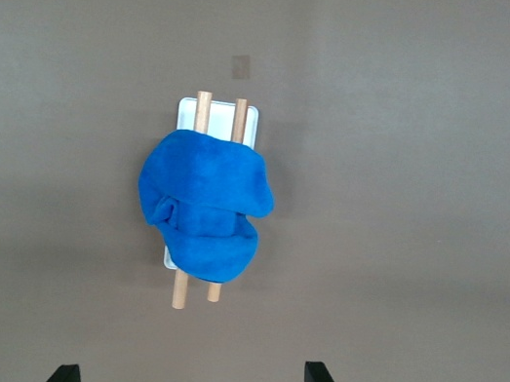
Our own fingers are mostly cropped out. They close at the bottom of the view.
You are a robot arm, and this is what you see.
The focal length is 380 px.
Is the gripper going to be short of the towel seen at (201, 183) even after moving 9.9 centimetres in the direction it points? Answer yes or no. yes
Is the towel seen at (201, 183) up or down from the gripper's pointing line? up
